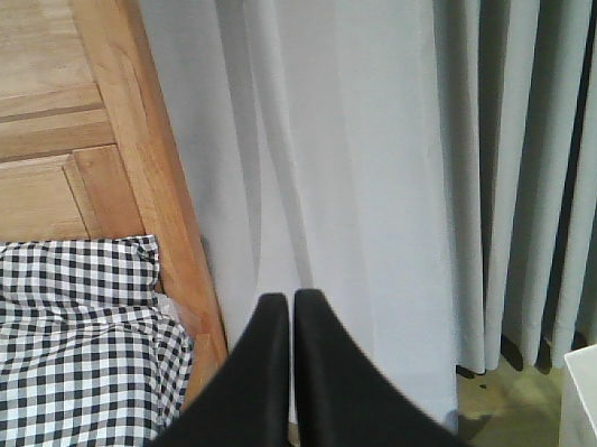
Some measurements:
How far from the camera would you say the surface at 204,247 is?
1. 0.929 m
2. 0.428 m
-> 1. 0.929 m
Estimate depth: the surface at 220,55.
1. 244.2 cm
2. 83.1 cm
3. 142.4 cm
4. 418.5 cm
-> 2. 83.1 cm
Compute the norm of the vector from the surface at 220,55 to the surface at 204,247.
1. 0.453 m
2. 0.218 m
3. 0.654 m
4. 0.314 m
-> 4. 0.314 m
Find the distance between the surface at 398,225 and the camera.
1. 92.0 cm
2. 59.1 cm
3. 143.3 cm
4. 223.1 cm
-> 1. 92.0 cm
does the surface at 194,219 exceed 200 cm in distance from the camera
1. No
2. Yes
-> 1. No
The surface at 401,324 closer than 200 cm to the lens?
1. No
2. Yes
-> 2. Yes
